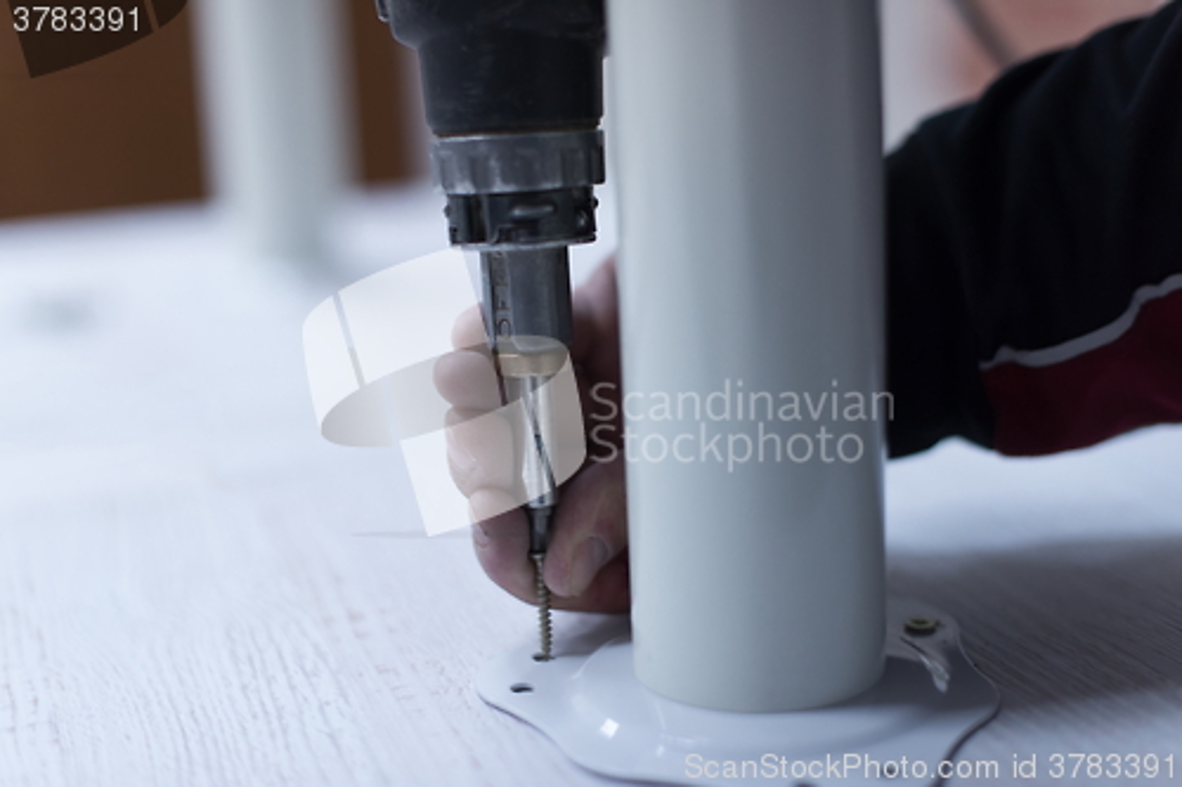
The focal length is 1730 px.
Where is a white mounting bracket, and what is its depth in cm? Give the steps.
Location: (750, 743)
Endpoints: (481, 696), (991, 714)
Size in pixels = sqrt((991 - 481)^2 + (714 - 696)^2) = 510 px
True size ≈ 11.8 cm
Depth = focal length * true size / size in pixels = 1730 * 11.8 / 510 = 40.0 cm
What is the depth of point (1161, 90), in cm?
48.6
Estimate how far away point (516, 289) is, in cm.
40.3
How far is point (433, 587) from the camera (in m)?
0.510
